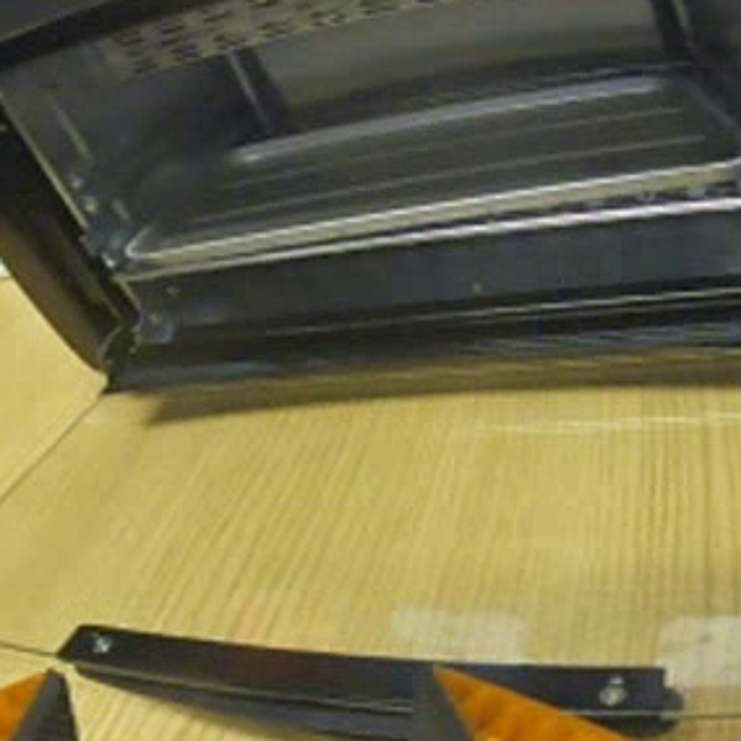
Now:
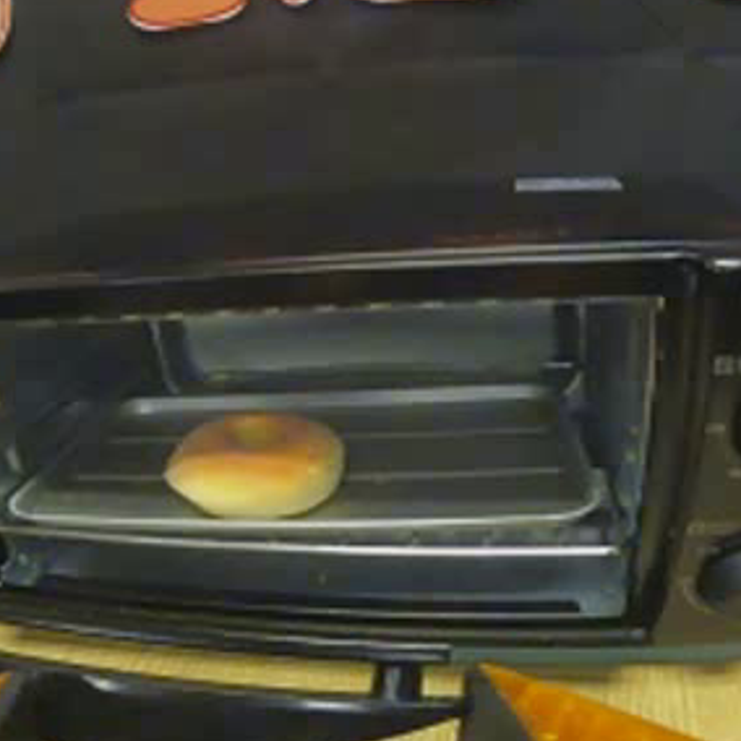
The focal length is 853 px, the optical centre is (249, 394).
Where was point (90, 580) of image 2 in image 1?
[227, 324]
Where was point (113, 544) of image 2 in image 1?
[242, 269]
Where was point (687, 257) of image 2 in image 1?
out of view
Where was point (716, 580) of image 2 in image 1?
out of view
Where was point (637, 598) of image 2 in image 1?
out of view
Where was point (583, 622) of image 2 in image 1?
out of view
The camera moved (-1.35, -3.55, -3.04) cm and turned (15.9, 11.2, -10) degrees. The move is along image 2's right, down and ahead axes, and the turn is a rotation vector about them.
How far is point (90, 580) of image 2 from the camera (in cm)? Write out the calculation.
In image 1: (227, 324)
Lens distortion: too large to triangulate
Depth by eye ≈ 35.1 cm
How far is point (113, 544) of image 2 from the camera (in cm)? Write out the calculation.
In image 1: (242, 269)
Lens distortion: too large to triangulate
Depth by eye ≈ 33.8 cm
